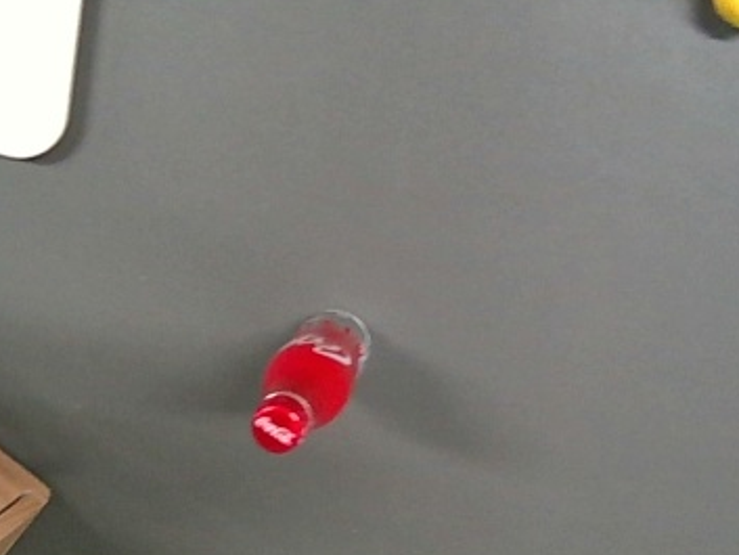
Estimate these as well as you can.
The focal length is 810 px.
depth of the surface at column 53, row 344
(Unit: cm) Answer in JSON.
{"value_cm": 61.9}

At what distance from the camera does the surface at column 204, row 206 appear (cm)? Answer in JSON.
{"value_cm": 59.1}

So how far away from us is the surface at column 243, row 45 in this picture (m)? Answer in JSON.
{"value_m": 0.571}

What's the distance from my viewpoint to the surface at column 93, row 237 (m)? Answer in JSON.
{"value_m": 0.603}

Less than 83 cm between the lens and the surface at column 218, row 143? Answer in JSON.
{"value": true}

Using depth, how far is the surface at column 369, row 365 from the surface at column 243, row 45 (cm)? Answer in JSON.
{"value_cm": 24.0}

